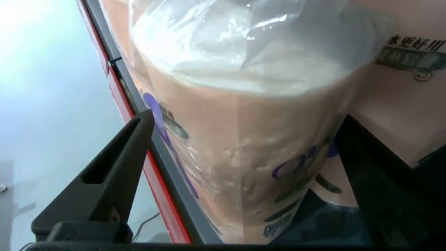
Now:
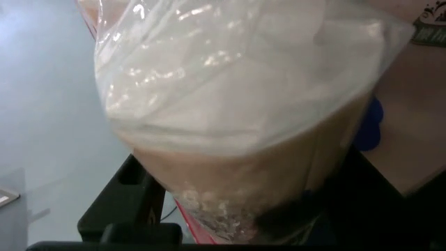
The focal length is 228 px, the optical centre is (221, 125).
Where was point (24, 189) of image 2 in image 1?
[11, 182]
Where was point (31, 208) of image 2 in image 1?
[17, 202]
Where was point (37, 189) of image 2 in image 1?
[26, 182]
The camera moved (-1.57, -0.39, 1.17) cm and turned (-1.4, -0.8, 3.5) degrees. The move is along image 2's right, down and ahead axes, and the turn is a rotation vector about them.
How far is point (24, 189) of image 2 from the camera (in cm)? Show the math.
Same point in image 1: (11, 182)
Lens distortion: small
Corrected for the turn = (11, 182) rotated by (1.4, 0.8, -3.5) degrees = (22, 188)
Shift in x = 22 − 24 = -2 px, too small to triangulate
Depth by eye ≈ 108.5 cm
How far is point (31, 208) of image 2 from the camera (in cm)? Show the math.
Same point in image 1: (17, 202)
Lens distortion: small
Corrected for the turn = (17, 202) rotated by (1.4, 0.8, -3.5) degrees = (29, 207)
Shift in x = 29 − 31 = -2 px, too small to triangulate
Depth by eye ≈ 104.1 cm
